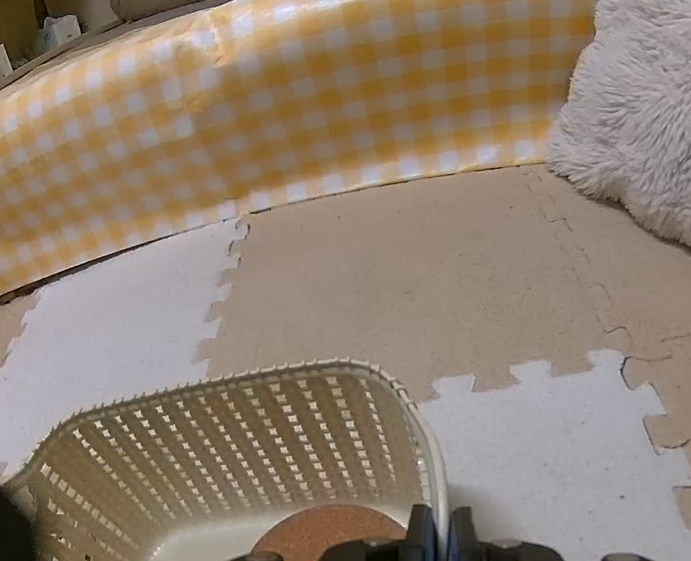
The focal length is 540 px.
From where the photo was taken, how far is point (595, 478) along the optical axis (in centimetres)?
23.6

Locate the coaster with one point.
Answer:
(324, 532)

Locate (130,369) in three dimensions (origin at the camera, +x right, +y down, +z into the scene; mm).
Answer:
(-181, 66, 419)

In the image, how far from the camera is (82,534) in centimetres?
22.3

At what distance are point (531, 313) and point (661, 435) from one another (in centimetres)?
12.6

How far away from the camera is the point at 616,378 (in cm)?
28.3

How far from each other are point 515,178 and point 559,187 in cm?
4.7

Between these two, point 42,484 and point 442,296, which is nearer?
point 42,484

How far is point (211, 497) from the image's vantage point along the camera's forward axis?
24.7 cm

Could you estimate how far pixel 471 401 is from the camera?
0.300 m

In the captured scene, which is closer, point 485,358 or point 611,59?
point 485,358

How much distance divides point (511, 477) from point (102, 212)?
51.4cm

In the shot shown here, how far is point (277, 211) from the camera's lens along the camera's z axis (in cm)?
56.3

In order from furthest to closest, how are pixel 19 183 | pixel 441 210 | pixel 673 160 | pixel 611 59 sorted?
1. pixel 19 183
2. pixel 441 210
3. pixel 611 59
4. pixel 673 160

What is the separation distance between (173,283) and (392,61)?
0.942 feet

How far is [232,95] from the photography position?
18.76 inches

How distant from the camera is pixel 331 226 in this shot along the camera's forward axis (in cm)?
50.7

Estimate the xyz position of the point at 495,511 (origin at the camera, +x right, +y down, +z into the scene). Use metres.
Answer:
(0.073, 0.113, 0.239)
